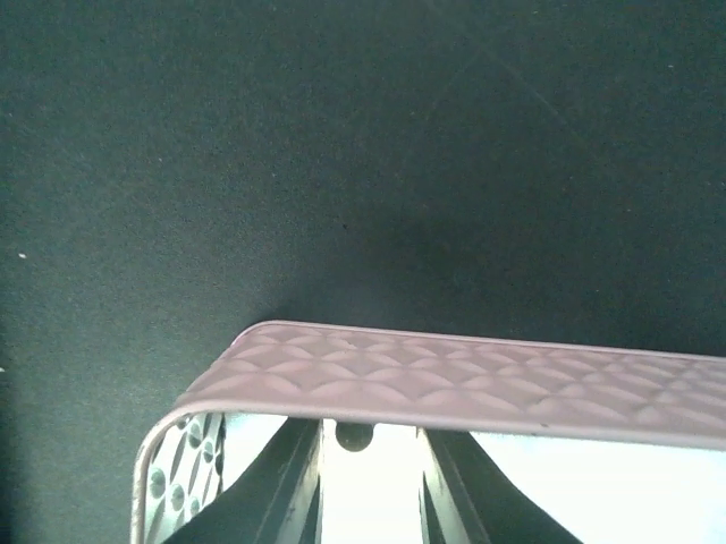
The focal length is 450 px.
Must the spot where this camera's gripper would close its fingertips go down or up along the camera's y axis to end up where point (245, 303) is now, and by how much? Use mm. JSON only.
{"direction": "up", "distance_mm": 26}

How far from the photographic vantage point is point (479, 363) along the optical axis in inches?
3.70

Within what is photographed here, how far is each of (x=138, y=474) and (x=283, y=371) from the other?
2.8 cm

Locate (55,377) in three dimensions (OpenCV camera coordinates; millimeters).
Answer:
(-81, 28, 117)

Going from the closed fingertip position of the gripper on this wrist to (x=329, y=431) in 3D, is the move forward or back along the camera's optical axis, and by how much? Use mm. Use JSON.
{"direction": "forward", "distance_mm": 22}

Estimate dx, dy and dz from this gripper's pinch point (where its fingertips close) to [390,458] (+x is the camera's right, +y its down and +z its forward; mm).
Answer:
(6, 16, 23)

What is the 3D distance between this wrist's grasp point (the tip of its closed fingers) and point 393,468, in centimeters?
3.2

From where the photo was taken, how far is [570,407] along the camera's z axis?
0.074 meters

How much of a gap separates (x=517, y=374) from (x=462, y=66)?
72 millimetres

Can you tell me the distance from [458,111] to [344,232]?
0.133ft

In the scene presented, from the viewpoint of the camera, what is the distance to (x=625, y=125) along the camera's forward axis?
10.7cm

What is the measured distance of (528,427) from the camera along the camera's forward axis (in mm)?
67

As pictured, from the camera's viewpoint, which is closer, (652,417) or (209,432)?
(652,417)

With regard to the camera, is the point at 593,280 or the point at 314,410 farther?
the point at 593,280

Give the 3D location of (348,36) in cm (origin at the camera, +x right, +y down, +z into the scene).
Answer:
(-0.2, -5.6, 10.5)

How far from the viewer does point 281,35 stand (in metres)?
0.105

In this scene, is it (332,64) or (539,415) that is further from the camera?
(332,64)

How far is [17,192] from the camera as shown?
0.111 m

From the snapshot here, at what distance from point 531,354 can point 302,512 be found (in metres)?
0.060

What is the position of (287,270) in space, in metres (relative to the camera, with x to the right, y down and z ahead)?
(-0.018, -0.001, 0.113)

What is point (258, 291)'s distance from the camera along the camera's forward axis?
0.373 feet

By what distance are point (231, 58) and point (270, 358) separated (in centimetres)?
7.2

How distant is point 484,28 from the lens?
0.105 m

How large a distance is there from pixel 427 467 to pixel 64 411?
3.86 inches

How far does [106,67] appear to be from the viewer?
0.107 m
